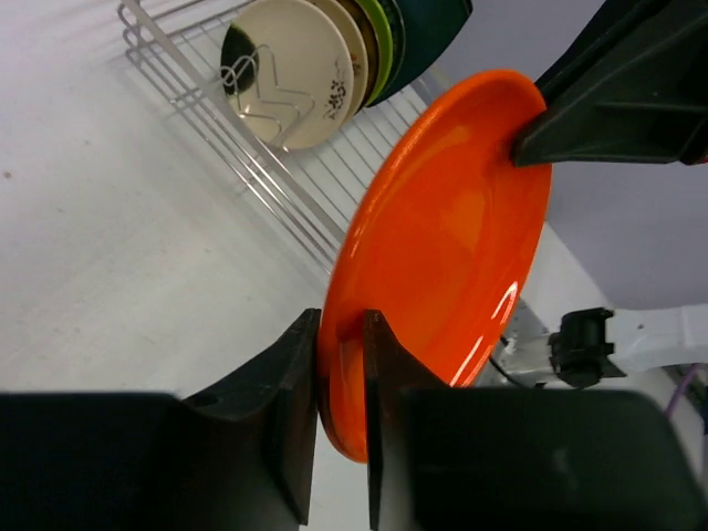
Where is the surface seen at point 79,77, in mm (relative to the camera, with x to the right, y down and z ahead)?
(-264, -184, 406)

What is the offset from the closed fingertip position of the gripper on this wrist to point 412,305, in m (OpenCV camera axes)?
(0.029, -0.002, 0.033)

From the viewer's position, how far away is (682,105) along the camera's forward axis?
169mm

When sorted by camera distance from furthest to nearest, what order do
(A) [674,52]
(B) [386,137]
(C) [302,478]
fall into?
(B) [386,137]
(A) [674,52]
(C) [302,478]

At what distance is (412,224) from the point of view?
165 millimetres

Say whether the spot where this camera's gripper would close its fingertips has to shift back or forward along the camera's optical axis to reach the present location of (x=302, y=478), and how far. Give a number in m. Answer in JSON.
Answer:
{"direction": "back", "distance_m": 0.053}

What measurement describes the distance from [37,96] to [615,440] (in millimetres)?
494

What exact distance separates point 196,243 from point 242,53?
8.20 inches

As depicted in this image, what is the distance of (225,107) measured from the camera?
0.443 m

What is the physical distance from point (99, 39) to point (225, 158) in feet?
0.536

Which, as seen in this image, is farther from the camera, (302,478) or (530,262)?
(530,262)

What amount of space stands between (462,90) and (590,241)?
0.753 m

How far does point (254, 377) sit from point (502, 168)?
0.142 meters

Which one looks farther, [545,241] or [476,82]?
[545,241]

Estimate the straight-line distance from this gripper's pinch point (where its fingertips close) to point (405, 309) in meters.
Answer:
0.040

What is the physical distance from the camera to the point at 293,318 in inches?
18.44

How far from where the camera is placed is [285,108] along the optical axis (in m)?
0.481

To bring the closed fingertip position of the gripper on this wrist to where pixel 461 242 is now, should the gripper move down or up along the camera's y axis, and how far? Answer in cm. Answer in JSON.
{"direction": "up", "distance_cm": 2.9}

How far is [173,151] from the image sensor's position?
44.0 cm

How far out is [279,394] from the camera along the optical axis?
0.077 m

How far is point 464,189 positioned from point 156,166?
13.92 inches

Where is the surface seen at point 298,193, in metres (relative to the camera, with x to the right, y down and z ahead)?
(-0.065, -0.087, 0.479)

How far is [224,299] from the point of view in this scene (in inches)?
16.92

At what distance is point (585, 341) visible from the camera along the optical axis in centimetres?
51.8

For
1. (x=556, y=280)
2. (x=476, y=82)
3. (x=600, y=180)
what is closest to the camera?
(x=476, y=82)

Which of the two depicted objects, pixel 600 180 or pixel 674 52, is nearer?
pixel 674 52

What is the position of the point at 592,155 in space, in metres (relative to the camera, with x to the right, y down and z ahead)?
(0.099, -0.049, 0.181)
